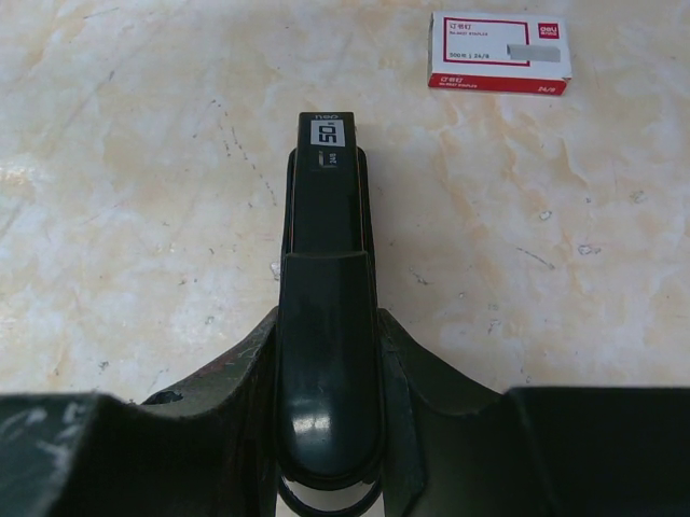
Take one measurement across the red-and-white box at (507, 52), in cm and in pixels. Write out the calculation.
Physical size ≈ 6.9 cm
Edges: (429, 48), (569, 56)
Size in pixels = √((569 − 429)² + (56 − 48)²) = 140 px
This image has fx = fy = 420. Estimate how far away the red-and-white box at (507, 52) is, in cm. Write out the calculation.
Distance = focal length × physical size ÷ size in pixels = 420 × 6.9 ÷ 140 = 20.7 cm
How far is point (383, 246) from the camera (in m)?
0.200
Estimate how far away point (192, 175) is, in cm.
21.0
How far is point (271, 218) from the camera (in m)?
0.204
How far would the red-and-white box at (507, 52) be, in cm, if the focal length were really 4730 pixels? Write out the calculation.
Distance = focal length × physical size ÷ size in pixels = 4730 × 6.9 ÷ 140 = 233.1 cm
